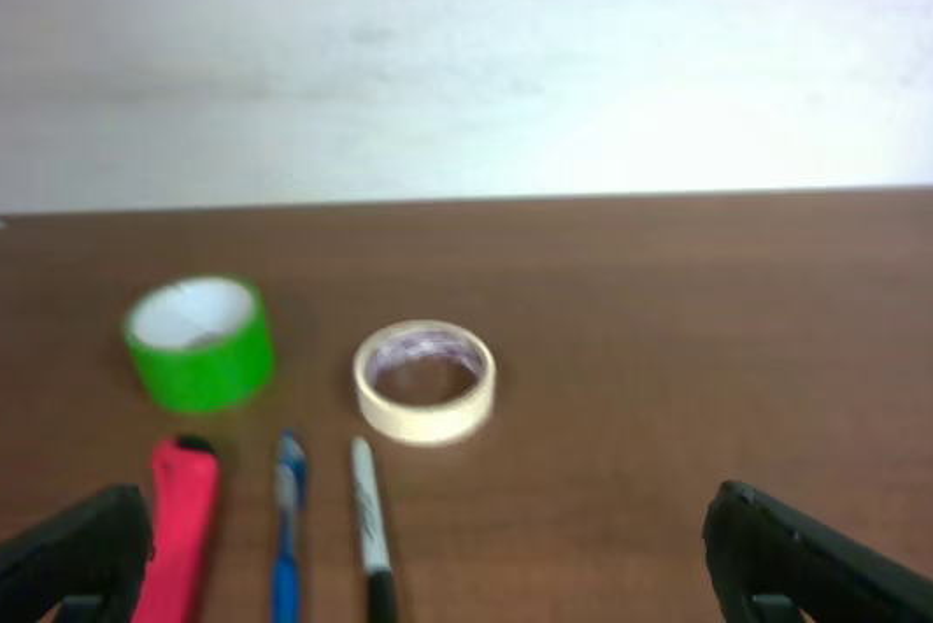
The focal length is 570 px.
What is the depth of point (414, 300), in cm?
47.2
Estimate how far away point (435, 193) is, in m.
0.629
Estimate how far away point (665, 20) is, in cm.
53.5
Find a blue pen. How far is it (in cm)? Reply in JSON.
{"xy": [290, 455], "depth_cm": 33.3}
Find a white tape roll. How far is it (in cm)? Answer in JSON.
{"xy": [411, 341], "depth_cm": 40.2}
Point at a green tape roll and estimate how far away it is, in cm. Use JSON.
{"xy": [197, 330], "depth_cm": 40.4}
